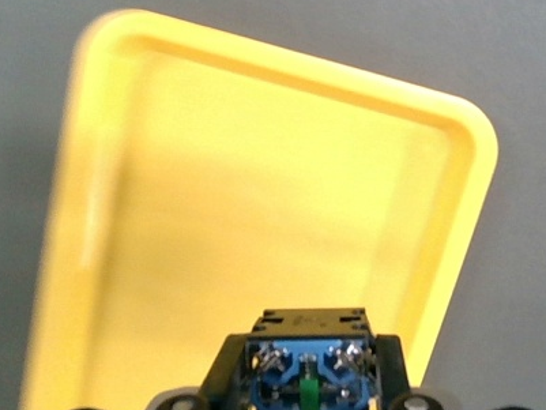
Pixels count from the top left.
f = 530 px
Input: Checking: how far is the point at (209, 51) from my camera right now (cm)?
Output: Looks like 32.4 centimetres.
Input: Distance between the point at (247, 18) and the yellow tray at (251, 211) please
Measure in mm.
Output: 129 millimetres
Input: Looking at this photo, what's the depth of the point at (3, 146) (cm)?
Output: The depth is 37.8 centimetres.
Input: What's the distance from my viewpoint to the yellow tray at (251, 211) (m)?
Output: The depth is 0.372 metres.
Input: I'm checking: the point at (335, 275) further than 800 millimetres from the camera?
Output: No.
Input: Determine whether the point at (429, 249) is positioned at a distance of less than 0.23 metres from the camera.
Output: No.
